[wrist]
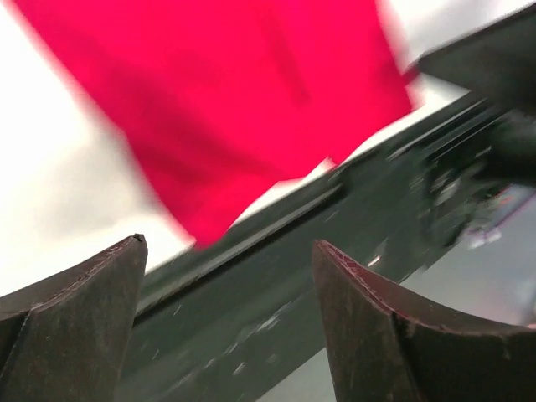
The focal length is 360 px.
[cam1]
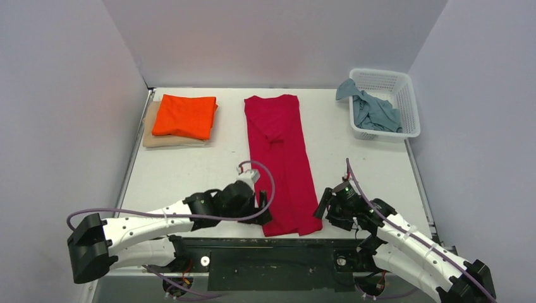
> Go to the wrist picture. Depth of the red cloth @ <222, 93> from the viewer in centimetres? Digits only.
21.7
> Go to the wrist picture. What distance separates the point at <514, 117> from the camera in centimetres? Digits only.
40.5
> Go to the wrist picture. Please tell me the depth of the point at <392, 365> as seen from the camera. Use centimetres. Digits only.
7.3
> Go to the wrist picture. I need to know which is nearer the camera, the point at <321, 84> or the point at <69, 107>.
point at <69, 107>
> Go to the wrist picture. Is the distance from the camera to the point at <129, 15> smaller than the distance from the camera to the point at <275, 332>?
Yes.
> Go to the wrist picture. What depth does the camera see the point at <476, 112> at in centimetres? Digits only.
38.1
